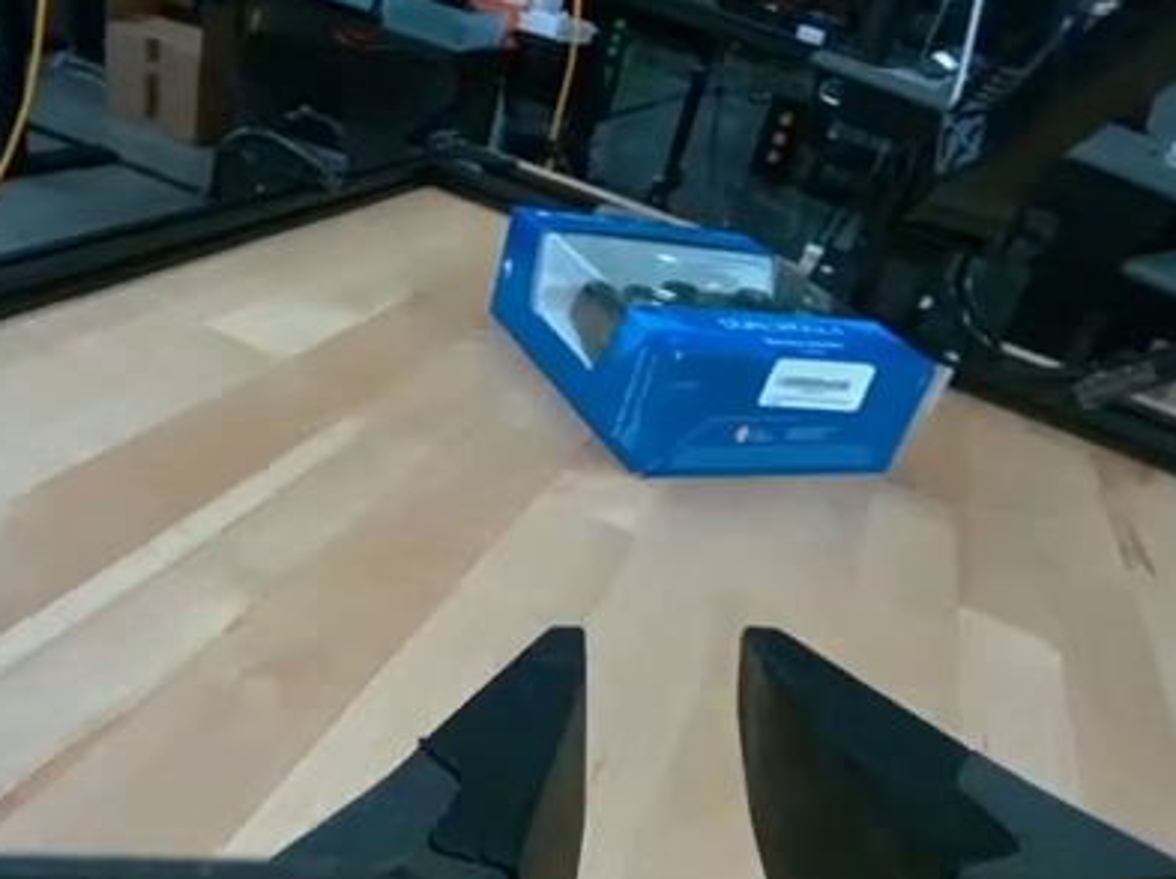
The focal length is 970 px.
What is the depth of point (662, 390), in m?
0.44
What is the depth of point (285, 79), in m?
3.03
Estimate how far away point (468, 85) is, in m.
2.09
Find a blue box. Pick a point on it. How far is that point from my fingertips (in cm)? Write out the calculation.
Where the fingertips would meet: pixel (655, 682), depth ≈ 11.0 cm
Blue box: pixel (722, 342), depth ≈ 44.6 cm
Forward = object depth - fingertip depth = 44.6 - 11.0 = 33.6 cm
Right of the fingertips ≈ 6.2 cm
Down from the fingertips ≈ -9.8 cm
Total distance = sqrt(forward^2 + right^2 + down^2) = sqrt(33.6^2 + 6.2^2 + (-9.8)^2) = 35.5 cm
